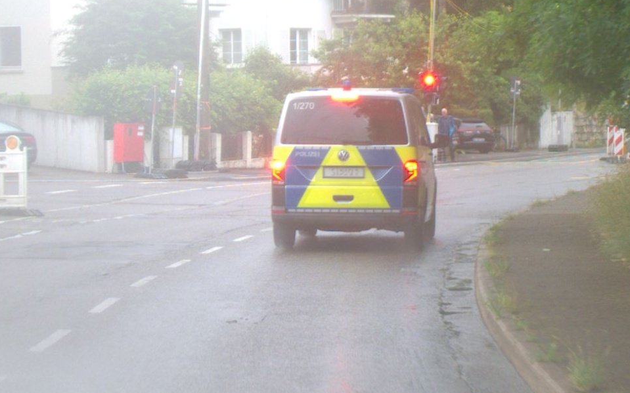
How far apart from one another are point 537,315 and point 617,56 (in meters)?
2.19

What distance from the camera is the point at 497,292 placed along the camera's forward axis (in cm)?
1995

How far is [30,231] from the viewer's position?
101 ft

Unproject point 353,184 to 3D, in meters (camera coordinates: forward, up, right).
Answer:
(26.47, 0.15, 0.45)

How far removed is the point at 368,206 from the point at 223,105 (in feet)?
113

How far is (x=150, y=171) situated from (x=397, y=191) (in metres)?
29.2

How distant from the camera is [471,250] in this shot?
26725mm

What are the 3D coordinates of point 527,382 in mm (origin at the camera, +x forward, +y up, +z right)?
(14105, -1156, 1323)

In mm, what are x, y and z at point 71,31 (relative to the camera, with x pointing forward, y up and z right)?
(71093, 5200, -7719)

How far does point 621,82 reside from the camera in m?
20.5

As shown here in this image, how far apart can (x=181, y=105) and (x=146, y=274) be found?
36.2 metres

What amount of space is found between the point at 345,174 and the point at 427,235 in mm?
1229

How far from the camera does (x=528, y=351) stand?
15069mm

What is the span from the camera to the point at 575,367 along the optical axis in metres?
13.3

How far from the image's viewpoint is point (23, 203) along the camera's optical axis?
36563 mm

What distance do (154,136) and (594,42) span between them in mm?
39401

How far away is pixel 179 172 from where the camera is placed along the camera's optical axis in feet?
180

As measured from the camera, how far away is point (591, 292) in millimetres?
18849
